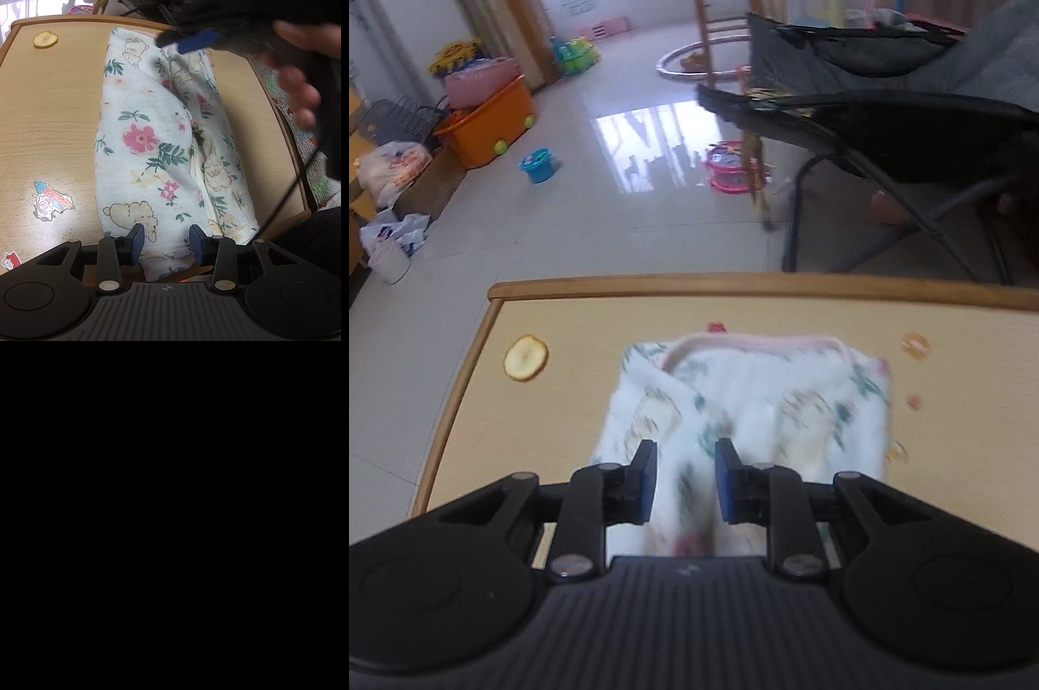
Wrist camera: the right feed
<question>depth from camera for the folding chair at x=906, y=133
Use a full sentence.</question>
<answer>As far as I can tell, the folding chair at x=906, y=133 is 0.415 meters from the camera.</answer>
<question>Depth of the orange bin at x=492, y=128 from the viewer? Use a full sentence.</question>
<answer>As far as I can tell, the orange bin at x=492, y=128 is 1.564 meters from the camera.</answer>
<question>Does the spot at pixel x=426, y=327 appear closer to the camera than the spot at pixel x=827, y=44 in this picture? (yes/no)</question>
<answer>No</answer>
<question>The spot at pixel x=827, y=623 closer than the spot at pixel x=389, y=445? (yes/no)</question>
<answer>Yes</answer>
